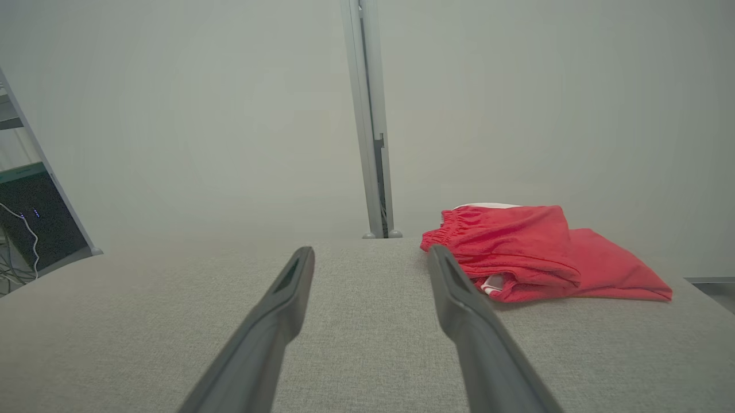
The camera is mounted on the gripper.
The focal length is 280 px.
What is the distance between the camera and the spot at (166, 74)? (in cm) Roughly 65.9 cm.
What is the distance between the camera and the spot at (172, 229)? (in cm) Roughly 82.1 cm.
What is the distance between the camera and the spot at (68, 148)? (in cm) Roughly 75.5 cm.
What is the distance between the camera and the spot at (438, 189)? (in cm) Roughly 69.6 cm.
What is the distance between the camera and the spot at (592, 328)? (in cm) Roughly 24.7 cm.
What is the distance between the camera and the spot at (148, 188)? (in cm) Roughly 77.7 cm.
